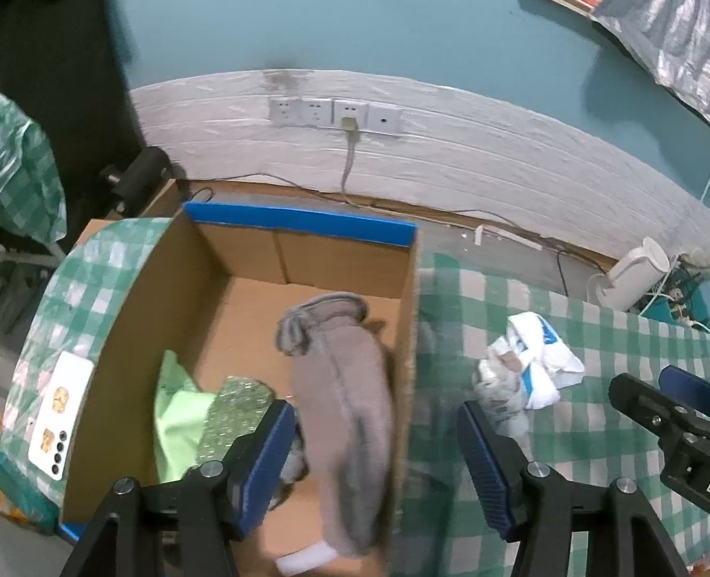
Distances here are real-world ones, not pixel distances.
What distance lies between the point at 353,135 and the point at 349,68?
19.3cm

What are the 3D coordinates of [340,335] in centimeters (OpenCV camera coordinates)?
(-1.2, 3.5, 24.4)

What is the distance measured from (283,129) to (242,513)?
0.91 meters

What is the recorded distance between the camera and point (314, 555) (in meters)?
0.20

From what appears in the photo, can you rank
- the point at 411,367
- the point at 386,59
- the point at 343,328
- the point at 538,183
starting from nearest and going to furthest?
the point at 411,367
the point at 343,328
the point at 386,59
the point at 538,183

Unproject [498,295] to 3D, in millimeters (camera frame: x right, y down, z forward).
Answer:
(162, 5, 342)

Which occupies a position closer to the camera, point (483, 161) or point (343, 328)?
point (343, 328)

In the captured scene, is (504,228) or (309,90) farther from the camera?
(504,228)

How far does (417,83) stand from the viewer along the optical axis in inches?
24.73

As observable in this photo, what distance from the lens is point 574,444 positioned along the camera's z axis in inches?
10.42

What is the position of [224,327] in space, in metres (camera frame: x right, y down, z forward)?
(-0.142, 0.039, 0.327)

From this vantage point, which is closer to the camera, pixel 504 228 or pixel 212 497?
pixel 212 497

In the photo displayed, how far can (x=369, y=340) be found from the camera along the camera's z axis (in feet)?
0.79

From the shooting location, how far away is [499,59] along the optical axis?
1.710 ft

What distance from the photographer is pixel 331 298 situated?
257mm

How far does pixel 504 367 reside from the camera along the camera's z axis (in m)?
0.24

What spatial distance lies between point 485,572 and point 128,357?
368 millimetres

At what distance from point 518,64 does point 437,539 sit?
828 millimetres

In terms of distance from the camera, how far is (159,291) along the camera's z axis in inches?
10.29

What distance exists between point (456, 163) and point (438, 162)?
4.9cm

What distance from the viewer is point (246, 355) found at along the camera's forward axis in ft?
1.02

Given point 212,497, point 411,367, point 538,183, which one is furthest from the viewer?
point 538,183

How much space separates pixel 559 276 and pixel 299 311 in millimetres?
917
